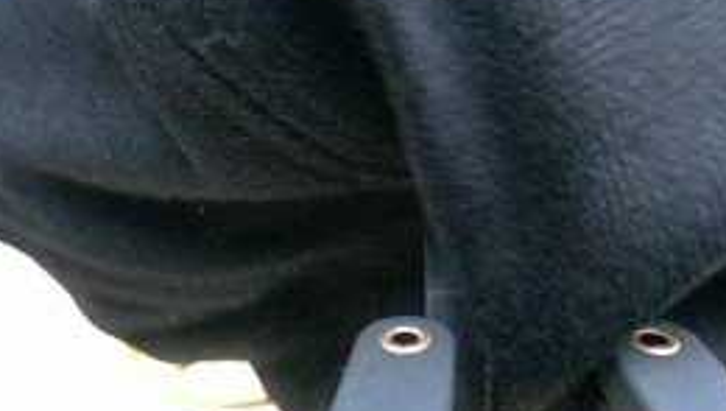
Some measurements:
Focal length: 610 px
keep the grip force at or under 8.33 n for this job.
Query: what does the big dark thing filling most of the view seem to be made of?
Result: it looks like a soft, fuzzy cloth, a bit like fleece.
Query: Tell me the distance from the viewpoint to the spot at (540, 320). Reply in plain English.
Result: The depth of the spot at (540, 320) is 0.072 meters.
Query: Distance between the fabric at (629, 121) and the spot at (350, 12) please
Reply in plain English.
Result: The real-world distance between the fabric at (629, 121) and the spot at (350, 12) is approximately 0.035 meters.
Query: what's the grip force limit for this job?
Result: 8.33 n
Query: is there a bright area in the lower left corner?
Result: yes, there is
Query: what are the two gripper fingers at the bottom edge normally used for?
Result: they're used for grabbing and holding things.
